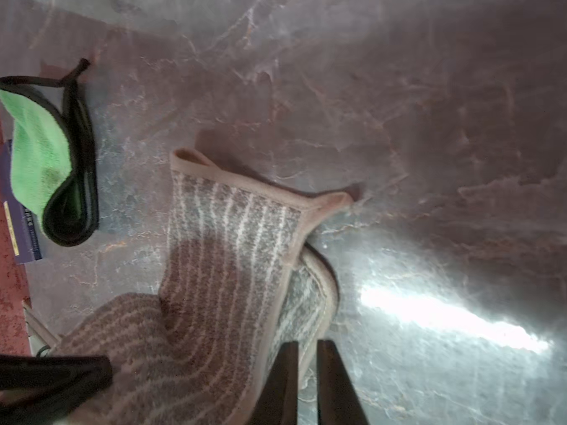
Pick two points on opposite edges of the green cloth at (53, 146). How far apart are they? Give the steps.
True size ≈ 17.6 cm
Edge pixels: (43, 77), (68, 246)
Size in pixels = √((68 - 43)² + (246 - 77)²) = 171 px
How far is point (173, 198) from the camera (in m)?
0.23
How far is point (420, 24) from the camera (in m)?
0.12
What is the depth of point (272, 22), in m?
0.15
